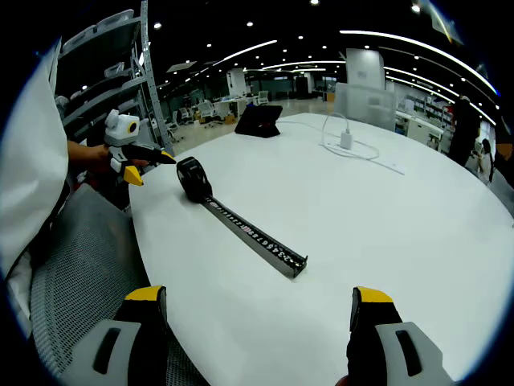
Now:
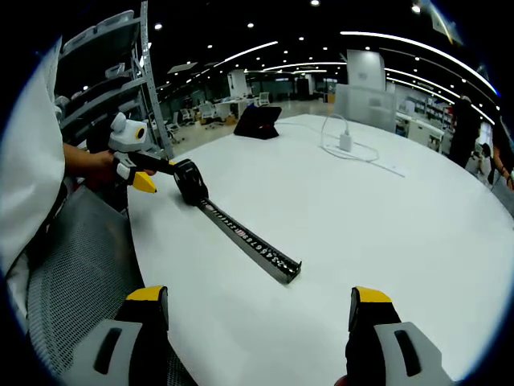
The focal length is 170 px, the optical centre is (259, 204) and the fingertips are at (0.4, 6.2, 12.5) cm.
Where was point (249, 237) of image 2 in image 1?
[255, 233]
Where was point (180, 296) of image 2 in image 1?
[180, 295]
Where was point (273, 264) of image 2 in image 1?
[279, 258]
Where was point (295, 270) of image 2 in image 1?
[302, 264]
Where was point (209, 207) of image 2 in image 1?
[213, 204]
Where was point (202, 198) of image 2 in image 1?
[206, 195]
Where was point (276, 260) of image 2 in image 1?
[282, 255]
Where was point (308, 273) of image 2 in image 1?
[313, 269]
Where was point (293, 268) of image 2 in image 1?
[299, 262]
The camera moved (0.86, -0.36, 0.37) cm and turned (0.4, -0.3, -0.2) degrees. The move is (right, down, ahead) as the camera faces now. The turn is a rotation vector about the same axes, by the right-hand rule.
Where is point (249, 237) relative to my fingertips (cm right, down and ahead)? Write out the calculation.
Match in image 1: (255, 233)
Lens distortion: small
Without the rotation = (255, 233) rotated by (-0.4, 0.3, 0.2) degrees = (256, 234)
Shift in x = 256 - 249 = 7 px, too small to triangulate
Estimated depth: about 23.9 cm
Right of the camera: about -1.5 cm
Down from the camera: about 4.8 cm
From the fingertips = (right, down, depth) - fingertips = (-1.5, 4.8, 23.9) - (0.4, 6.2, 12.5) = (-1.9, -1.4, 11.4) cm
Would closing now pinch that exact spot? no
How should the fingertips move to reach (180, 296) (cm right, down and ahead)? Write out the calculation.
Match in image 1: (180, 295)
Lens distortion: too large to triangulate
Estimated depth: about 17.8 cm
Right of the camera: about -10.2 cm
Down from the camera: about 11.8 cm
From the fingertips = (right, down, depth) - fingertips = (-10.2, 11.8, 17.8) - (0.4, 6.2, 12.5) = (-10.6, 5.6, 5.3) cm
Would closing now pinch that exact spot? no
